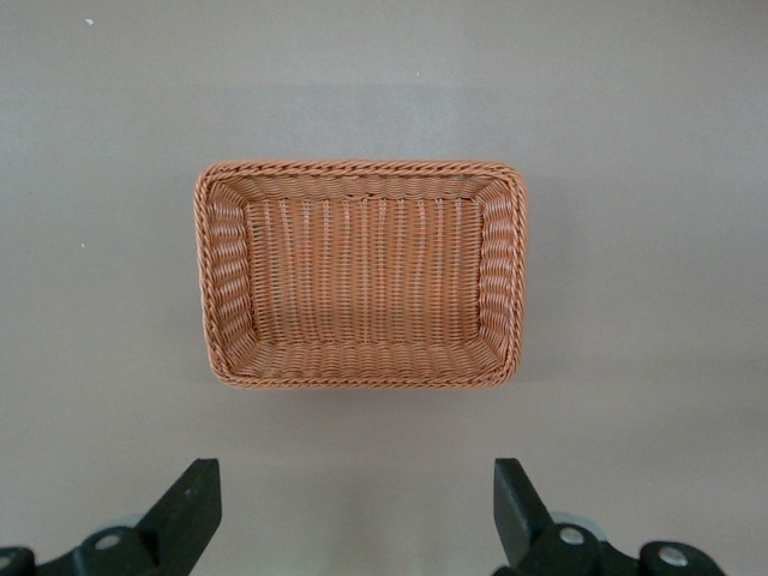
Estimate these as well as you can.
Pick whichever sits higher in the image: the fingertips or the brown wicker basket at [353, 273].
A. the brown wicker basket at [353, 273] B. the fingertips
A
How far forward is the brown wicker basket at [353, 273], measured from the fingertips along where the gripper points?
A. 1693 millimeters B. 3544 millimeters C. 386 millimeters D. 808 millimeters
C
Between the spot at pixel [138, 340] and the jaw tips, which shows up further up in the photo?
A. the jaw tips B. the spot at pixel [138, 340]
B
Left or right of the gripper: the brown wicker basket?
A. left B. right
A
